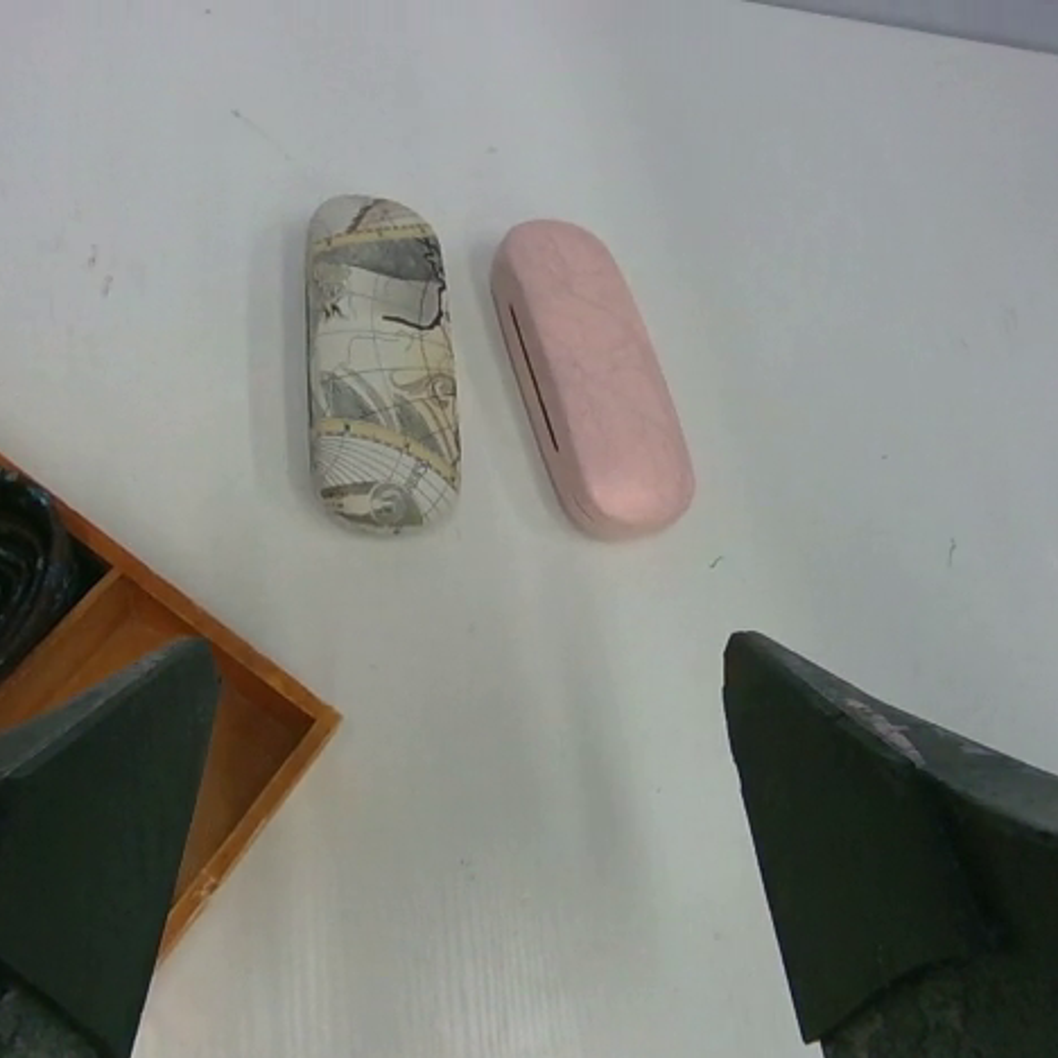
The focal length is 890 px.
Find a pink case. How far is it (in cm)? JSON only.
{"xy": [588, 374], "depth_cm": 38.2}
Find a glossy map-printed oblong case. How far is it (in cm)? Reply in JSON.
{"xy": [383, 362], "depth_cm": 35.4}
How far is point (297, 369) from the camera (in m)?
0.387
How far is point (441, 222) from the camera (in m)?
0.440
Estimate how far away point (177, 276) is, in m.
0.389
